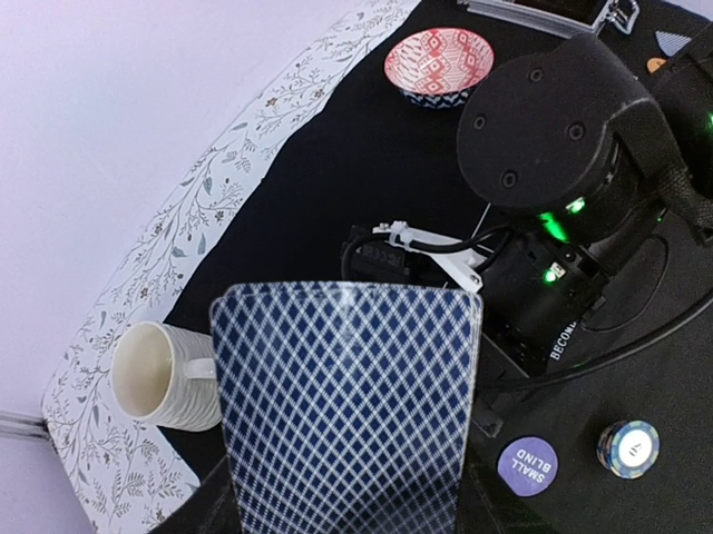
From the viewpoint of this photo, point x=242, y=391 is 7.0 centimeters away.
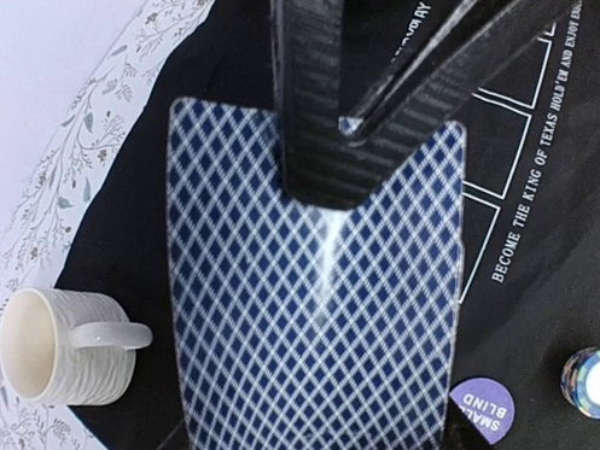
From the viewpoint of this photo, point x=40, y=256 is 40.1 centimeters away.
